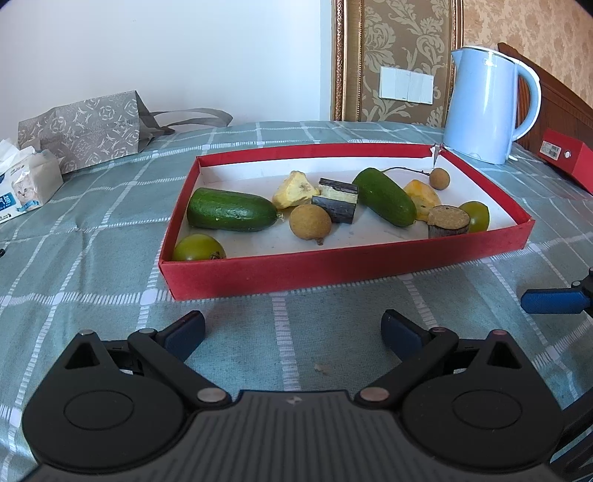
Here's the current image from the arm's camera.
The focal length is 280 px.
Between the spot at (424, 263) and the spot at (390, 42), the one lying at greater depth is the spot at (390, 42).
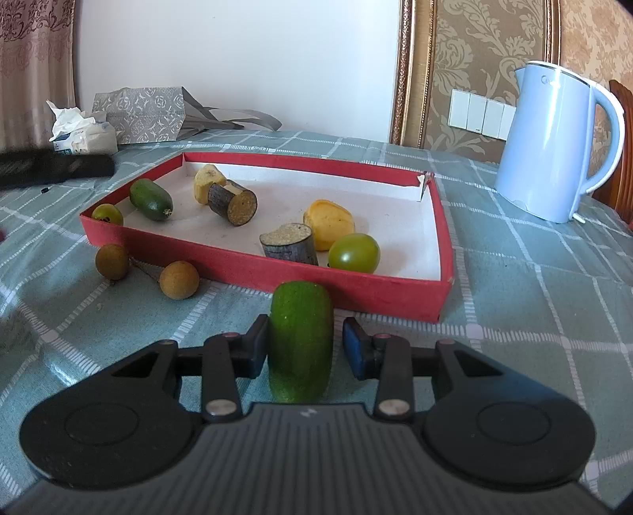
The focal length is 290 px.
Between the spot at (517, 67) and the spot at (384, 30), the one lying at greater depth is the spot at (384, 30).
